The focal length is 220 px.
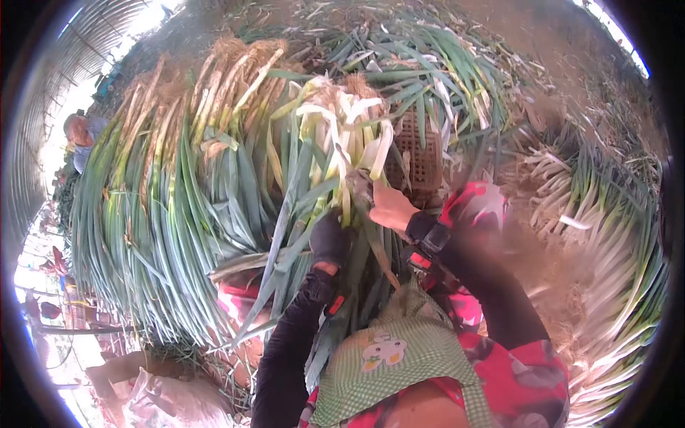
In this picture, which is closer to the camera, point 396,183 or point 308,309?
point 308,309

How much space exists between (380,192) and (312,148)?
10.15 inches

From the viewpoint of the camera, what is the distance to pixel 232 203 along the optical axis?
1.673 feet

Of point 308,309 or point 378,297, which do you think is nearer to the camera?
point 308,309

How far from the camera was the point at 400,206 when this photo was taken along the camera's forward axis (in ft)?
1.297

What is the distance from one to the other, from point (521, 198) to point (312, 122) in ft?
2.708

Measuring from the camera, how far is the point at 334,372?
261 millimetres

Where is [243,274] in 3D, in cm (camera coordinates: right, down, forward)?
(-24.9, 15.7, 50.4)

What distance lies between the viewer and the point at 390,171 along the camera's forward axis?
0.635 metres

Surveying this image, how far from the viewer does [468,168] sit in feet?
2.843

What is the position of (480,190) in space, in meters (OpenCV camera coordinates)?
(0.277, -0.045, 0.373)

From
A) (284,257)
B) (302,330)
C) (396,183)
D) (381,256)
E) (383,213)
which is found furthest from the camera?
(396,183)

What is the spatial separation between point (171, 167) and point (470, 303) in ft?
2.798

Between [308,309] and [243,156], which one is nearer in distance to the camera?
[308,309]

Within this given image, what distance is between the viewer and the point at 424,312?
400 millimetres

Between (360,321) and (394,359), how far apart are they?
20.6cm

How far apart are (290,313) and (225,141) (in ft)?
1.612

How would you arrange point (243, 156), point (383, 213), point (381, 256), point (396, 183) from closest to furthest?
1. point (383, 213)
2. point (381, 256)
3. point (243, 156)
4. point (396, 183)

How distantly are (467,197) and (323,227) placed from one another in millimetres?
299

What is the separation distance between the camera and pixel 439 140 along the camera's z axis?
0.622 metres

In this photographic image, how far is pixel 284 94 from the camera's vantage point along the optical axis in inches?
27.33

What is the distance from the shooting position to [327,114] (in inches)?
23.24

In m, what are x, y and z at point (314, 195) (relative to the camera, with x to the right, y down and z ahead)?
(-0.069, -0.045, 0.552)
